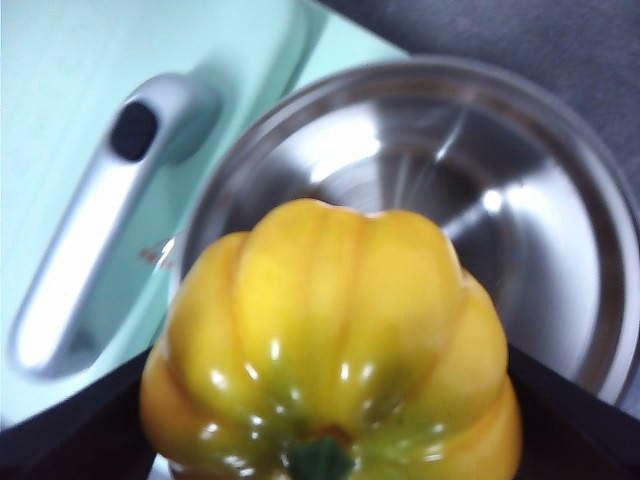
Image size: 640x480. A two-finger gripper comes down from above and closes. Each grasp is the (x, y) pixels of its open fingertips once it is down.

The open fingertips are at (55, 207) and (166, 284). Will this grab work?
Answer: Yes

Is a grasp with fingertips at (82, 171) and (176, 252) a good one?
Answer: Yes

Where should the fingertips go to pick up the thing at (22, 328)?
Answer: [[62, 197], [175, 268]]

